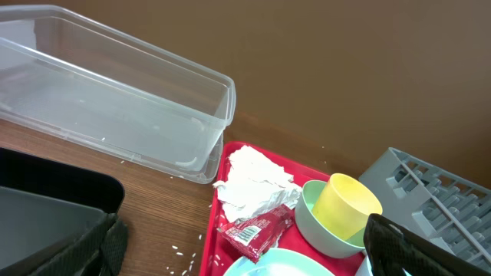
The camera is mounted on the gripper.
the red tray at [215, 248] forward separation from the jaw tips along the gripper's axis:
12.4cm.
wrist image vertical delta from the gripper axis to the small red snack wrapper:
15.0cm down.
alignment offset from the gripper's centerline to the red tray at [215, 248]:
3.3cm to the left; 15.9cm down.
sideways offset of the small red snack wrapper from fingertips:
0.7cm to the right.
